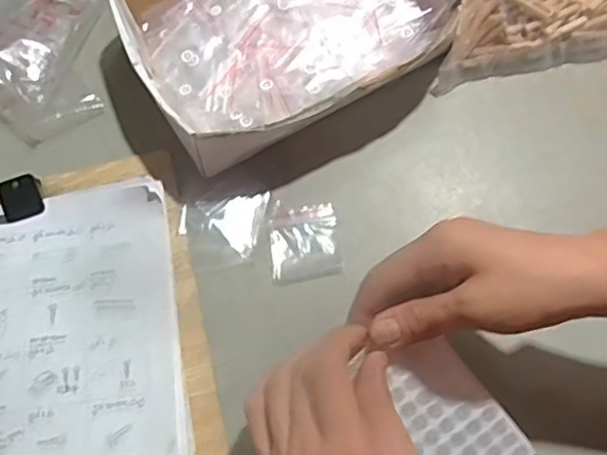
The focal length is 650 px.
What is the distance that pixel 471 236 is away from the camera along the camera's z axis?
13.84 inches

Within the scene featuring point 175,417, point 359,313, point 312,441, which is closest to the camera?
point 312,441

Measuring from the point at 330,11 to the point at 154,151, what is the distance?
0.181 m

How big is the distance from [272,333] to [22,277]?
18.5 centimetres

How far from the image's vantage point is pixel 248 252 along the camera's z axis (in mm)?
479

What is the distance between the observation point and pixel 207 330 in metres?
0.461

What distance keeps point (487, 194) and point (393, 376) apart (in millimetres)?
182

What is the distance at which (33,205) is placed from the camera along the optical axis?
483 mm

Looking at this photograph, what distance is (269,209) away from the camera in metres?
0.490

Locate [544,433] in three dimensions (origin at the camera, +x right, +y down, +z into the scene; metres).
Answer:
(0.182, 0.155, 0.490)

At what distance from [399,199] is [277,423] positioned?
0.207m

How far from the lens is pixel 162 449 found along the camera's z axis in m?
0.430

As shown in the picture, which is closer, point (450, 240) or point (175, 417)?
point (450, 240)

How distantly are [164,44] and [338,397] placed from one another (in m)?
0.329

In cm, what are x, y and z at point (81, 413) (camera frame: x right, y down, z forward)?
(-14.9, 12.4, 43.8)

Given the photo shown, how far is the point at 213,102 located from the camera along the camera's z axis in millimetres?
499

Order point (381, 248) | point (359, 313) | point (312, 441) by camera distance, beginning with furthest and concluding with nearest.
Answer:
point (381, 248), point (359, 313), point (312, 441)

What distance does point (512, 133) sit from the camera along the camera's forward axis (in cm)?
52.1

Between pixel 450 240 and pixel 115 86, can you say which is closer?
pixel 450 240

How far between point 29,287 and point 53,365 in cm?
6.0

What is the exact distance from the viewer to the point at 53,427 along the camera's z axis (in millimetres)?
434

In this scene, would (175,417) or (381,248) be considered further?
(381,248)

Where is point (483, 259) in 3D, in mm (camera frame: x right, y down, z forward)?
(96, 17, 345)
